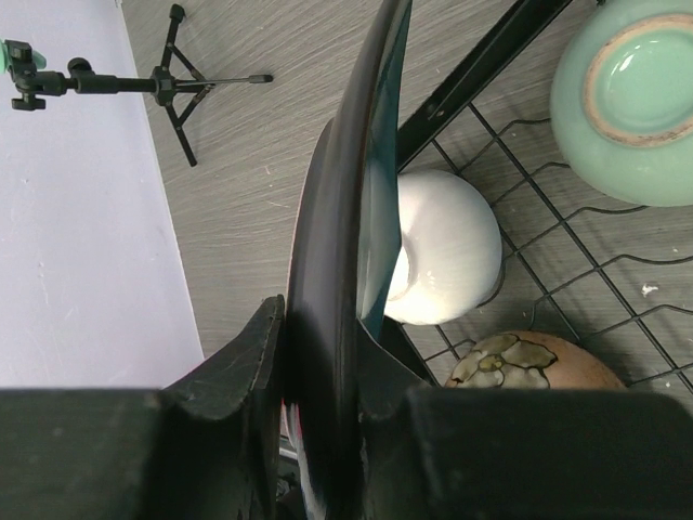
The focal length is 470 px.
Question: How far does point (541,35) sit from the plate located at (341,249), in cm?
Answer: Just about 27.9cm.

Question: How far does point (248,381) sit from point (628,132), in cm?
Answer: Just about 21.2cm.

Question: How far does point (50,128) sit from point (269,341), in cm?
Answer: Just about 71.0cm.

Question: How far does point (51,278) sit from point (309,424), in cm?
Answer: Just about 67.3cm.

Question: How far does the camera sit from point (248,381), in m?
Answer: It's about 0.083m away.

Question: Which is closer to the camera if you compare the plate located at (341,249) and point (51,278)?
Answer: It looks like the plate located at (341,249) is nearer.

